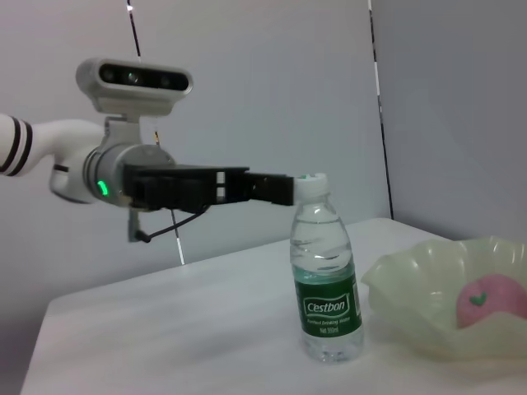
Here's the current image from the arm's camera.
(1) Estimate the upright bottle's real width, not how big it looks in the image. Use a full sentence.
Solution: For the upright bottle, the width is 5.8 centimetres.
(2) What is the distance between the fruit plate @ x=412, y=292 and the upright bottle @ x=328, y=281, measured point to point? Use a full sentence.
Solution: A string stretched from the fruit plate to the upright bottle would measure 14.5 centimetres.
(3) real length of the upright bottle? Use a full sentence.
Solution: The longest measurement of the upright bottle is around 17.9 centimetres.
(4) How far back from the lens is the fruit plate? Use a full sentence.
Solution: The estimated depth of the fruit plate from the camera is 55.3 centimetres.
